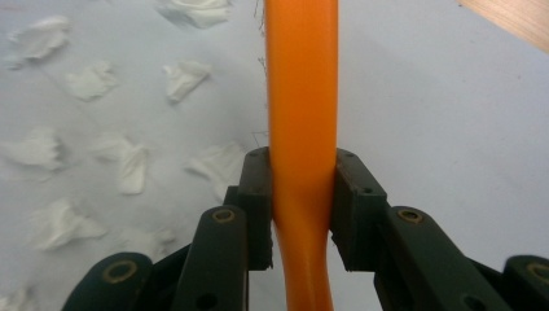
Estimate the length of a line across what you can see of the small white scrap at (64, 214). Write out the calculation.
True size ≈ 2.8 cm
Opposite edges: (60, 199), (71, 240)
Size in the image = sqrt((71 - 60)^2 + (240 - 199)^2) = 42 px
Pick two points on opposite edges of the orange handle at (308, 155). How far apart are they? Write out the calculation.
True size ≈ 2.0 cm
Opposite edges: (271, 155), (334, 155)
Size in the image = 334 - 271 = 63 px
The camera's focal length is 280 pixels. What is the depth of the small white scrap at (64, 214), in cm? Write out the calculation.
Distance from the camera = focal length * true size / size in the image = 280 * 2.8 / 42 = 18.7 cm
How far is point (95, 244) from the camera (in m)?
0.184
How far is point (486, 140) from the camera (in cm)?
21.7
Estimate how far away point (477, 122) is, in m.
0.222
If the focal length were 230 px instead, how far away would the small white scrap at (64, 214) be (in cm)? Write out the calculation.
Distance from the camera = focal length * true size / size in the image = 230 * 2.8 / 42 = 15.3 cm
